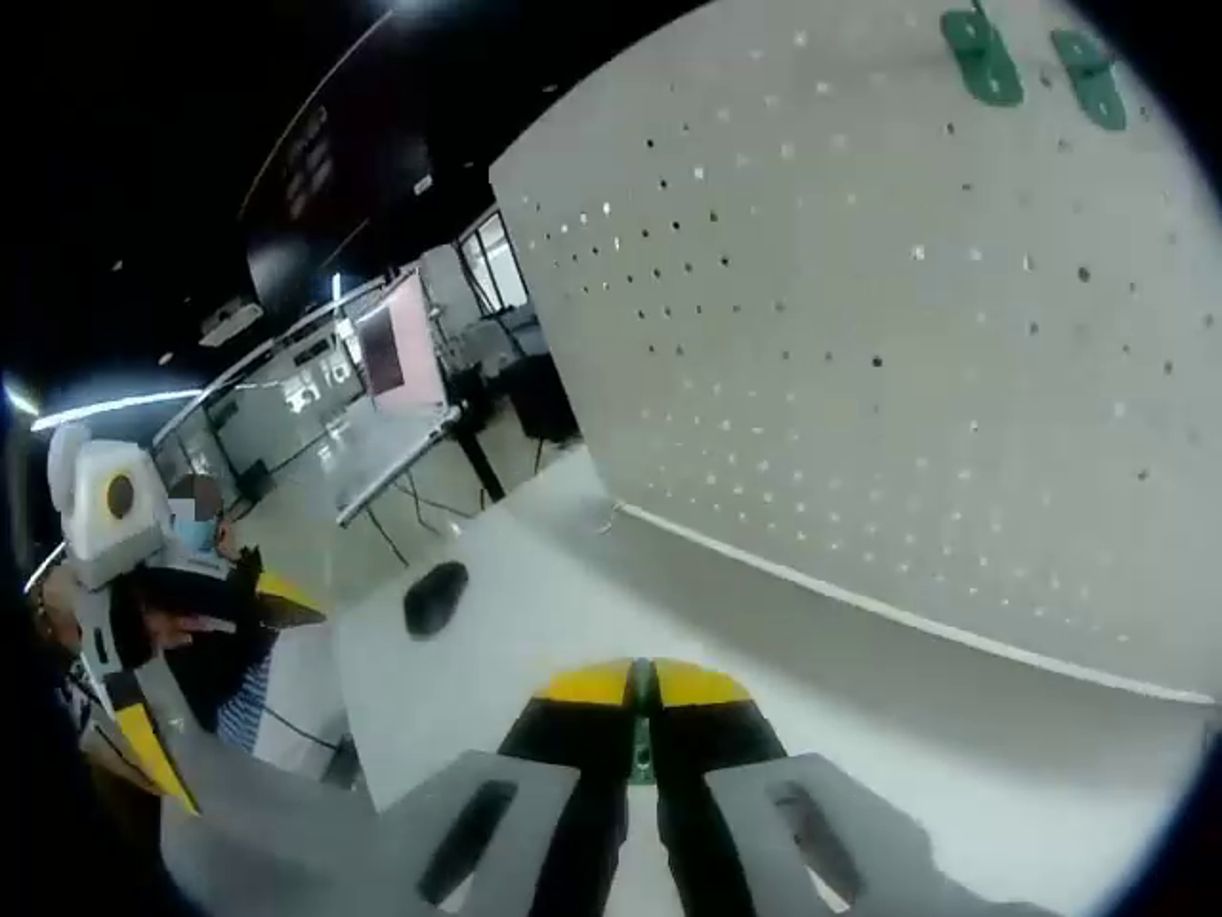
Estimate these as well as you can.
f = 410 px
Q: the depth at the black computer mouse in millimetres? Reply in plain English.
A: The black computer mouse sits 365 millimetres from the camera.
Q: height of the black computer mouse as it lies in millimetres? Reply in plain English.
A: The black computer mouse rises 28 millimetres from the table.
